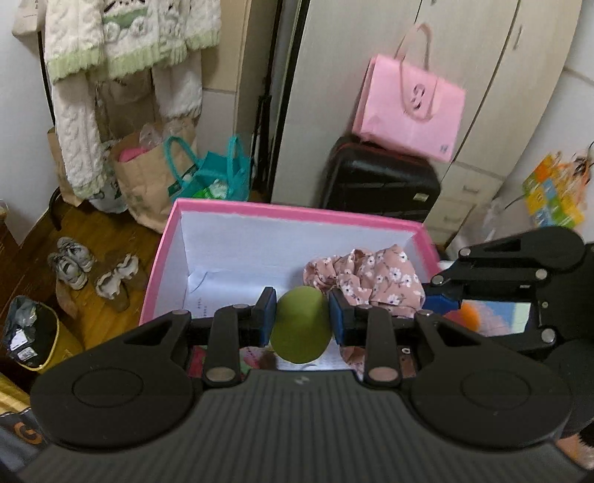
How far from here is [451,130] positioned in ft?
2.378

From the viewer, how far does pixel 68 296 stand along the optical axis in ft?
2.389

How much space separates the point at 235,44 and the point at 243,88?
0.185 m

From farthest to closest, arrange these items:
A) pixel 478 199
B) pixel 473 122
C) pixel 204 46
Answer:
1. pixel 478 199
2. pixel 473 122
3. pixel 204 46

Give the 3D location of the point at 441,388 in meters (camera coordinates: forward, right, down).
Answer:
(0.051, 0.033, 0.038)

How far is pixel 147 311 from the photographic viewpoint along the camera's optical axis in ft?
0.436

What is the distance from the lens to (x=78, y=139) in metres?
0.469

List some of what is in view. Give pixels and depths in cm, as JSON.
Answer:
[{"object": "teal bag", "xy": [215, 175], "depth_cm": 83.7}, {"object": "black suitcase", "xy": [379, 182], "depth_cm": 78.1}, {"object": "green soft ball", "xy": [301, 327], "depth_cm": 13.3}, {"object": "pink paper bag", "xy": [408, 108], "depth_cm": 71.0}]

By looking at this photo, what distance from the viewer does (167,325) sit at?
0.286 ft

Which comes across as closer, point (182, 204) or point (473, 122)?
point (182, 204)

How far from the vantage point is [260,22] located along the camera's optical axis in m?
0.769

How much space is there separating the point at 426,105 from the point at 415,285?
762 millimetres

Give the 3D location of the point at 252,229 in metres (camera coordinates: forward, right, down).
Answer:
(0.213, -0.037, 0.000)

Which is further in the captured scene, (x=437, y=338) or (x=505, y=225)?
(x=505, y=225)

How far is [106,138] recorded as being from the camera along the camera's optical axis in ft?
2.985

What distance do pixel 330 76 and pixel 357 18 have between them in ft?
0.693

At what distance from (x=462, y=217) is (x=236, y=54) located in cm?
120.3

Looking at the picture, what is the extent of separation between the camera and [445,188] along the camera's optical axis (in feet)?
3.474
